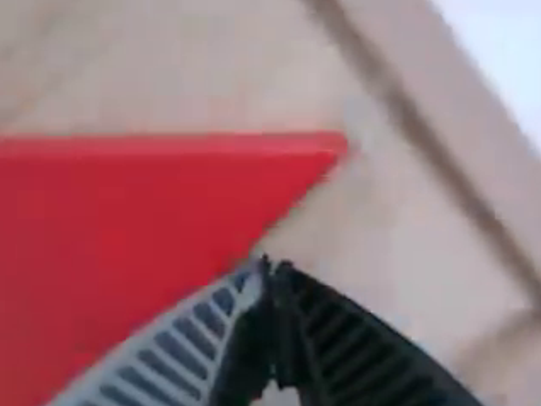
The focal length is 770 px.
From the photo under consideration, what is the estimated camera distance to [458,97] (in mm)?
102

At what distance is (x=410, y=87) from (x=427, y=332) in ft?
0.13

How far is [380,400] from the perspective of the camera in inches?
3.77

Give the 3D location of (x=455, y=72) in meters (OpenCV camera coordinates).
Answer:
(0.025, -0.018, 0.101)

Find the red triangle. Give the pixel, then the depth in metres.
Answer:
(28, 235), 0.112 metres

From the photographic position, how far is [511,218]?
0.352ft

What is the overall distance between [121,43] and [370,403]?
58 mm

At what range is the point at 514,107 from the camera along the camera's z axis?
110 millimetres

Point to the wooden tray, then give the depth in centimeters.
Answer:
(453, 184), 10.9 centimeters

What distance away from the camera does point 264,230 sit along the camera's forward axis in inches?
4.34

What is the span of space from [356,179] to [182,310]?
3.1cm

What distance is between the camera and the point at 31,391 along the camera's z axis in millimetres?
121

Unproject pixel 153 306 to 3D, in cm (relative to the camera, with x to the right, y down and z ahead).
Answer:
(-1.7, 1.5, 11.5)

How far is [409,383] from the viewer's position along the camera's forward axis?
97 millimetres

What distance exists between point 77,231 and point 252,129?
29 mm

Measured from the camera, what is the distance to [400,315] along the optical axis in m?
0.12
